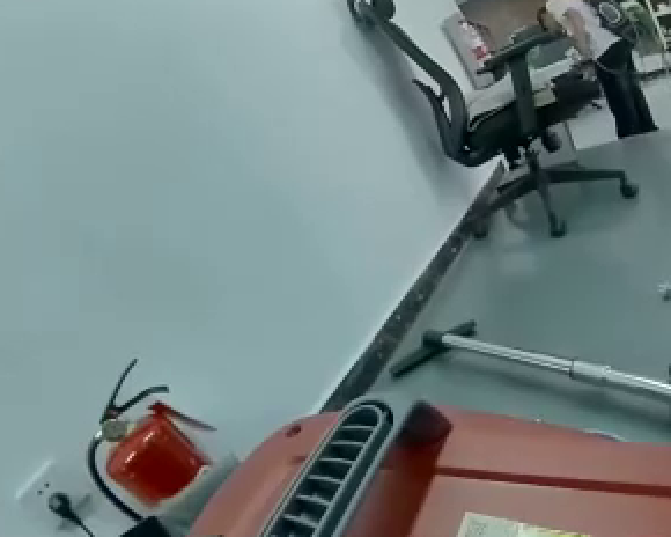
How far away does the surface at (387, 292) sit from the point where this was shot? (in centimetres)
108.6
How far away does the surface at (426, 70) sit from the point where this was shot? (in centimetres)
124.1
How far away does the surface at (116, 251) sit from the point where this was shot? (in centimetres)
57.8
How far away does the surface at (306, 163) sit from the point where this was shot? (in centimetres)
97.0
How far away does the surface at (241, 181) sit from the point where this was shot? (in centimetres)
80.8
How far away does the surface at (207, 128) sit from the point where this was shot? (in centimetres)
77.8
